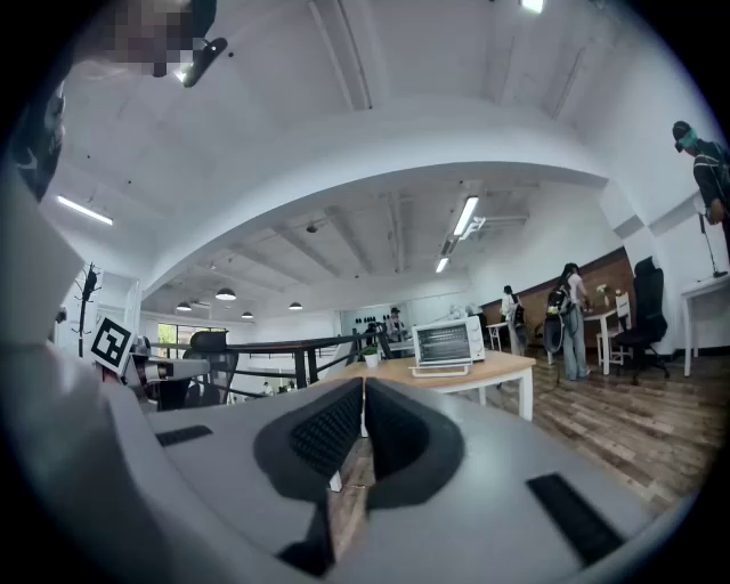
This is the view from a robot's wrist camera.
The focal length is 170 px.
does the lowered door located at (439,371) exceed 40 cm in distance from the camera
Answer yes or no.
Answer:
Yes
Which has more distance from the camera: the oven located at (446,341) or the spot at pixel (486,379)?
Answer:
Between the spot at pixel (486,379) and the oven located at (446,341), the one lying at greater depth is the oven located at (446,341).
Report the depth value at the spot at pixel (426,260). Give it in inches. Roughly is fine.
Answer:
The spot at pixel (426,260) is at a depth of 225 in.
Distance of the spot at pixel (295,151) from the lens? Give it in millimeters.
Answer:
From the lens, the spot at pixel (295,151) is about 1413 mm away.
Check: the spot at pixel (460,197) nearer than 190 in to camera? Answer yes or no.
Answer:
Yes
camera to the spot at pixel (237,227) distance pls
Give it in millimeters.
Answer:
Seen from the camera, the spot at pixel (237,227) lies at a depth of 1492 mm.
